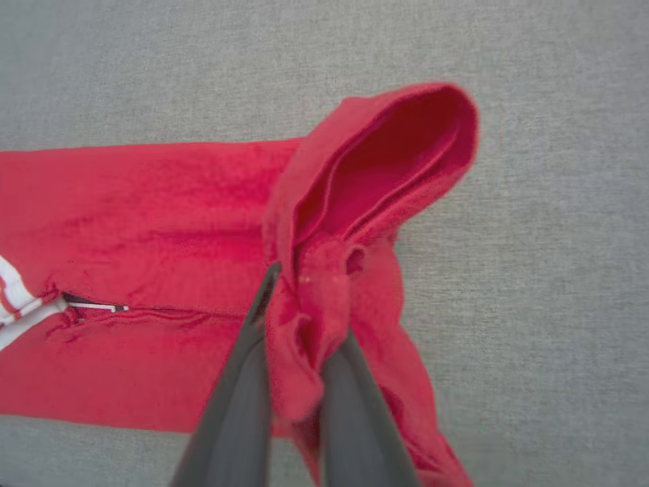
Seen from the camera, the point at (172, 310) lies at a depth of 6.2 in.
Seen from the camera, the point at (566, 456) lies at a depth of 5.6 in.
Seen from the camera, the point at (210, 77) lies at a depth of 7.6 in.
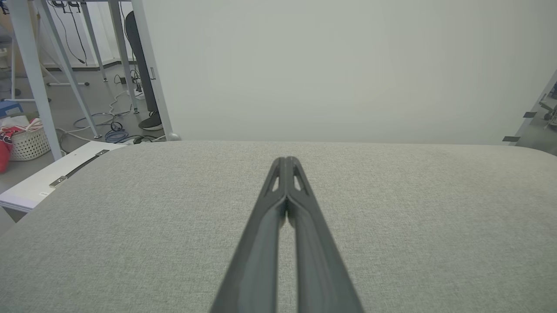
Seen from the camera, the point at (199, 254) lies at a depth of 9.1 in.
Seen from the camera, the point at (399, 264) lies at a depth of 8.8 in.
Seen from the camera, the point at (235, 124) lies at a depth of 27.3 in.
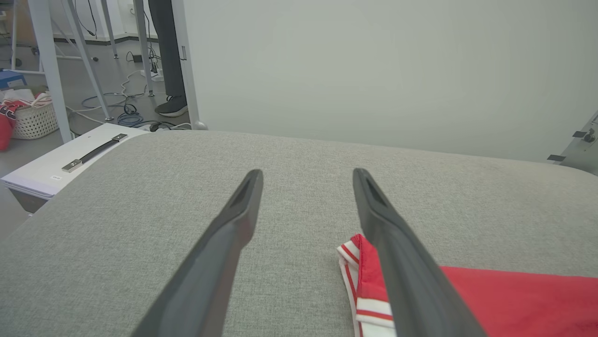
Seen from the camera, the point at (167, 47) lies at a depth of 42.5 in.
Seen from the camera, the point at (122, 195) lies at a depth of 11.3 in.
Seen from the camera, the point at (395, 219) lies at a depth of 3.0 in.
